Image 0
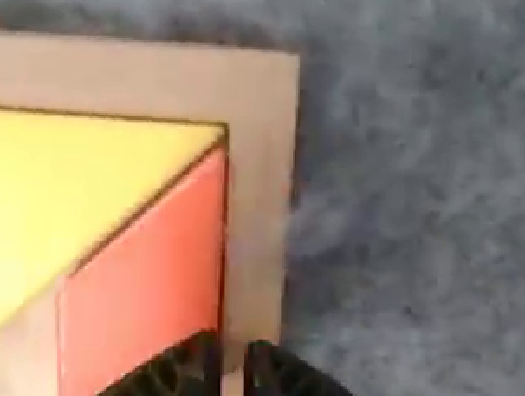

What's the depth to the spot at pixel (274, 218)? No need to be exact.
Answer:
I'd say 117 mm.
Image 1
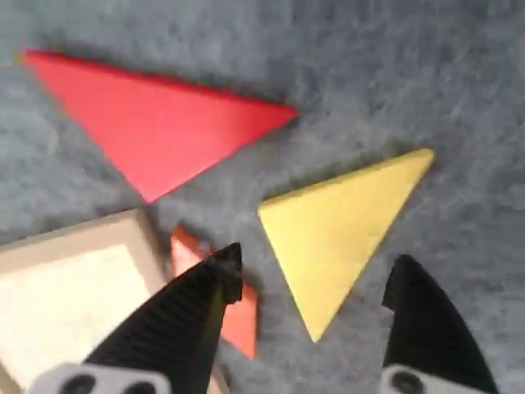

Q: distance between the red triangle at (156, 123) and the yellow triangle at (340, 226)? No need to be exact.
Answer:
Somewhere around 80 mm.
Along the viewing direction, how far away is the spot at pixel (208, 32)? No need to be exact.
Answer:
Approximately 129 mm.
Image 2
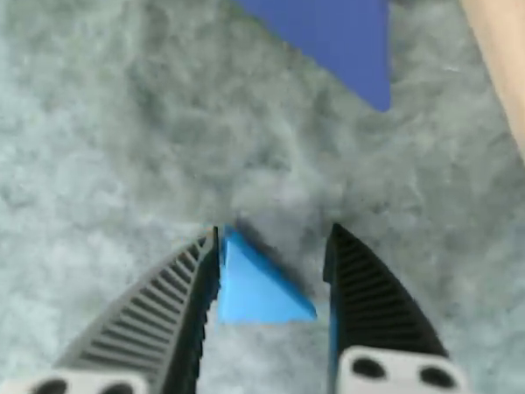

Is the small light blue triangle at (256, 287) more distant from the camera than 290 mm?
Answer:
nope
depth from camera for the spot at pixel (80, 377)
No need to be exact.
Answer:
Looks like 69 mm.
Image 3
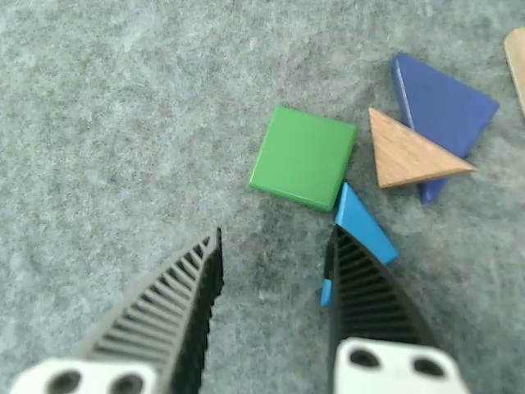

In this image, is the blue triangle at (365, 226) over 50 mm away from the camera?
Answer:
yep
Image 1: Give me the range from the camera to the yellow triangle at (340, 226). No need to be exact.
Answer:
About 147 mm from the camera.
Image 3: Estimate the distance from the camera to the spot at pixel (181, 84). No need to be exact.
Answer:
I'd estimate 155 mm.
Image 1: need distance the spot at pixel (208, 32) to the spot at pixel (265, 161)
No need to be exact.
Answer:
My estimate is 51 mm.
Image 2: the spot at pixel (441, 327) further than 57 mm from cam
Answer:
yep
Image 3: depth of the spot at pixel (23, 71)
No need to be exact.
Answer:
It's 162 mm away.
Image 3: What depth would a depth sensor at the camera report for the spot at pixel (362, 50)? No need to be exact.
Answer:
152 mm.
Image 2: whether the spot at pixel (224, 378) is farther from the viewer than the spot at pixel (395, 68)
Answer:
yep
